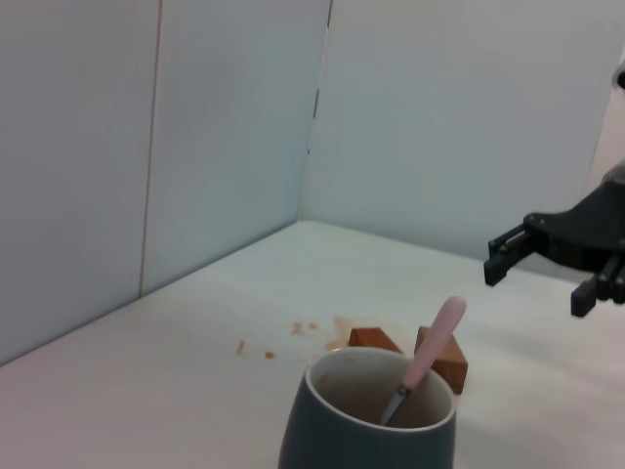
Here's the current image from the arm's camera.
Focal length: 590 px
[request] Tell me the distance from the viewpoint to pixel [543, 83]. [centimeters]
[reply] Somewhere near 82.4 cm.
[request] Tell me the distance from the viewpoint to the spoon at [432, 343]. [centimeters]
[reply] Somewhere near 33.0 cm.
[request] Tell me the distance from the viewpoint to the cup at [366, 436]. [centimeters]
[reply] Somewhere near 27.1 cm.
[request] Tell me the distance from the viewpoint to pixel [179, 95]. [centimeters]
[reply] Somewhere near 57.6 cm.
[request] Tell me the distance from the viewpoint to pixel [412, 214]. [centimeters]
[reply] Somewhere near 91.5 cm.
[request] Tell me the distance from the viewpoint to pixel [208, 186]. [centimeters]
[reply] Somewhere near 66.7 cm.
